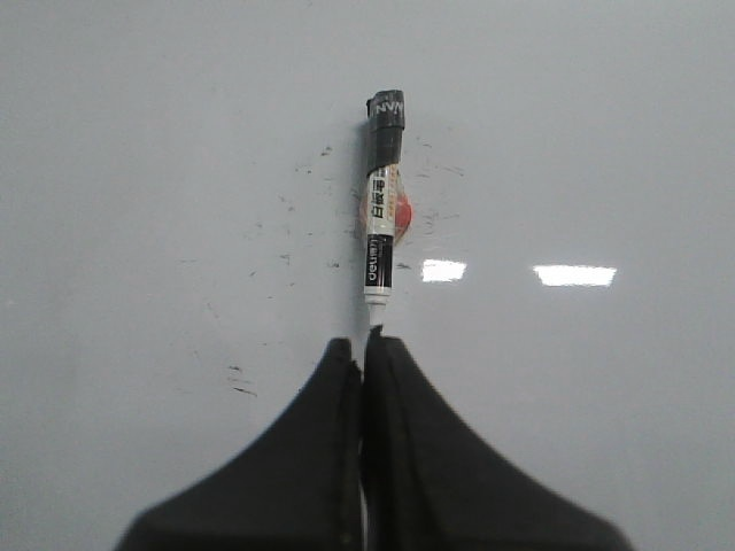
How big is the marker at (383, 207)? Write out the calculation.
Real size ≈ 12.8 cm
Endpoints: (381, 324), (386, 91)
Size in the image = √((386 − 381)² + (324 − 91)²) = 233 px
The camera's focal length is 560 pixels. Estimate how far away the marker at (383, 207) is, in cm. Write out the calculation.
Depth = focal length × real size ÷ size in the image = 560 × 12.8 ÷ 233 = 30.8 cm
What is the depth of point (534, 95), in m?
0.331
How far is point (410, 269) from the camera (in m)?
0.321
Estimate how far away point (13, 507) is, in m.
0.307
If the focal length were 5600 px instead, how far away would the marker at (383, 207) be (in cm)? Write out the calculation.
Depth = focal length × real size ÷ size in the image = 5600 × 12.8 ÷ 233 = 307.6 cm
